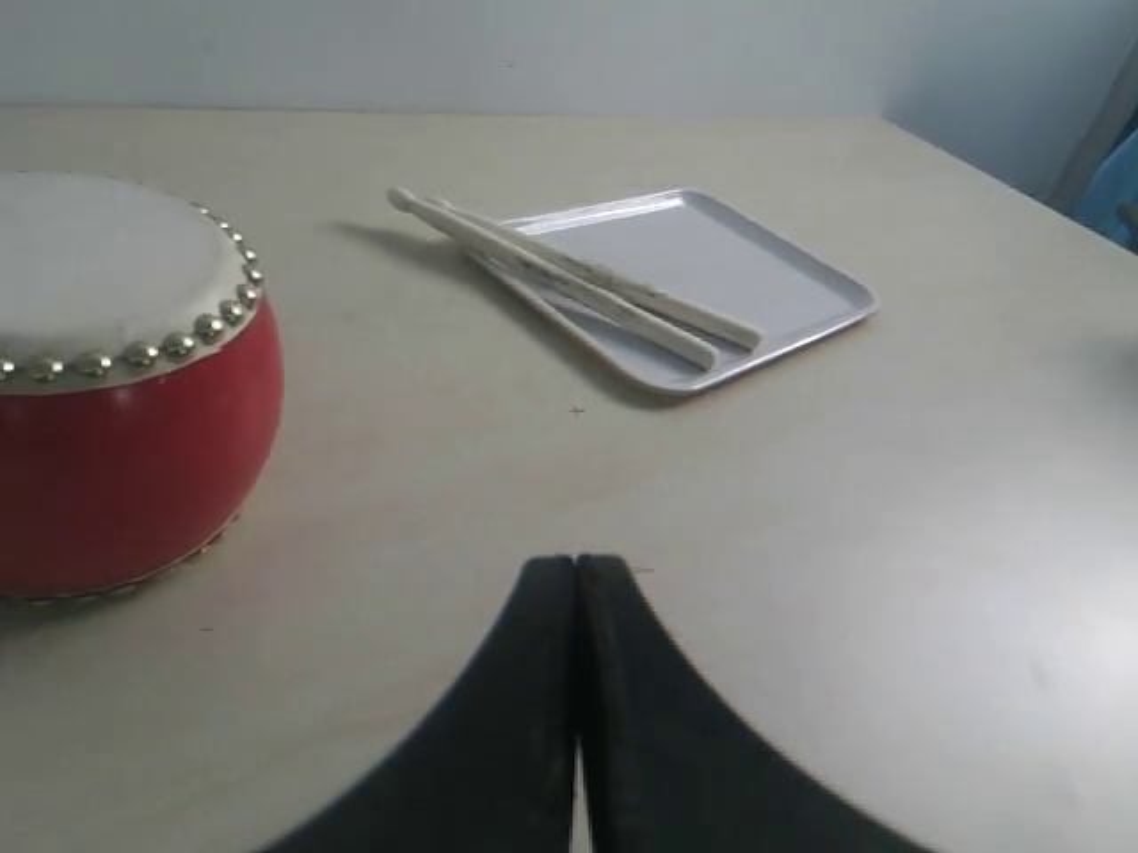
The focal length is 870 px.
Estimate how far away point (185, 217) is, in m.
0.307
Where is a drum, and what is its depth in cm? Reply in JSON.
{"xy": [139, 347], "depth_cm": 25.3}
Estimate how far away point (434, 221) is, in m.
0.543
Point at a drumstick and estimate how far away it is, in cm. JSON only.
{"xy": [459, 230], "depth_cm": 53.7}
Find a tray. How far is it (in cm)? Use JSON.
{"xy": [678, 240], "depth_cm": 64.8}
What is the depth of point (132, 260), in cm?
27.8
